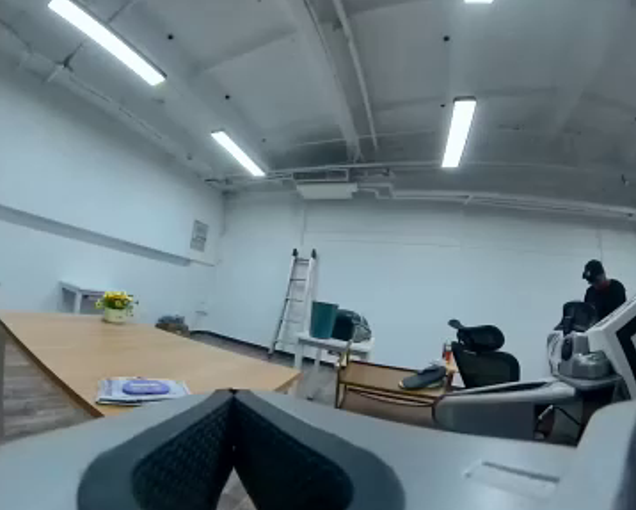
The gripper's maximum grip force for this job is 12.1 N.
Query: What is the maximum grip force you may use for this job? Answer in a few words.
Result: 12.1 N
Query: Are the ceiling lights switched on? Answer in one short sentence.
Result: Yes, the ceiling lights are on.
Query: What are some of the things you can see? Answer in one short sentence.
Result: I can see a wooden table, yellow flowers, a ladder, a dark green bin, chairs and a person in a black cap.
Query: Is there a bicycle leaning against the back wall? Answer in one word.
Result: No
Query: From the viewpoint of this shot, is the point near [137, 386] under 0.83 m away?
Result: yes
